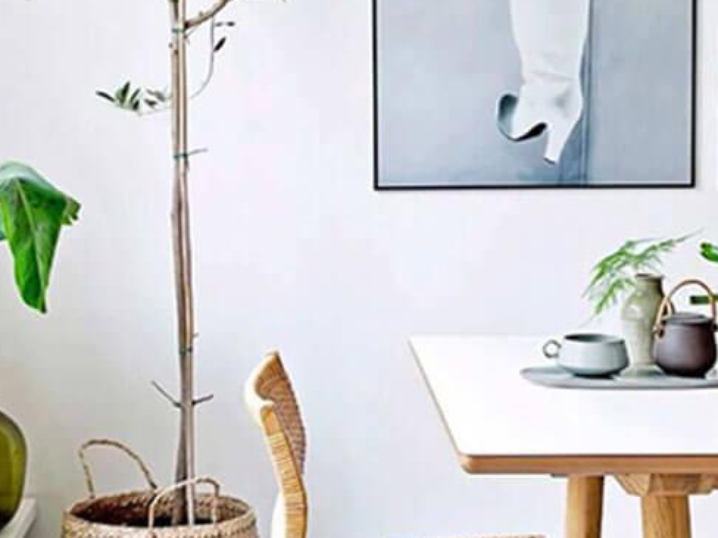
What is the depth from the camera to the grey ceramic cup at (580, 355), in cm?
287.9
